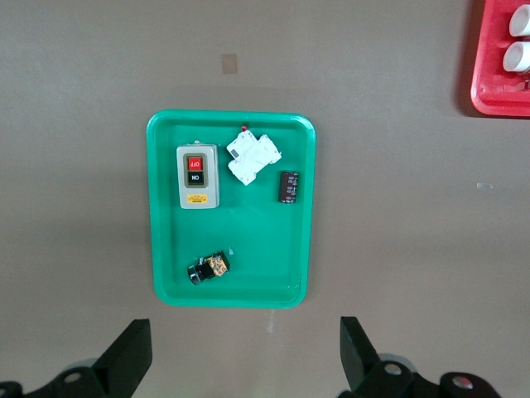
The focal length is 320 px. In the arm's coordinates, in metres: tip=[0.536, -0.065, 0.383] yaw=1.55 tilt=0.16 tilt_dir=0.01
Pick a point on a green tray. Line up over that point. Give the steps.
Green tray: at (248, 240)
Where the gripper would land: (260, 184)
Error right in the image ≈ -0.022 m
Error up in the image ≈ -0.100 m
Image right, in the arm's axes = (cos(yaw), sin(yaw)) = (cos(1.55), sin(1.55)) = (0.021, 1.000)
Image up, in the arm's axes = (-sin(yaw), cos(yaw)) = (-1.000, 0.021)
Move = error right × image right + error up × image up = -0.022 × (0.021, 1.000) + (-0.100) × (-1.000, 0.021) = (0.100, -0.024) m
New position = tip + move = (0.536, -0.065) + (0.100, -0.024) = (0.636, -0.089) m
Distance to move = √(0.100² + (-0.024)²) = 0.103 m
Already lined up (within 0.02 m)? 0.103 ≥ 0.02, so no
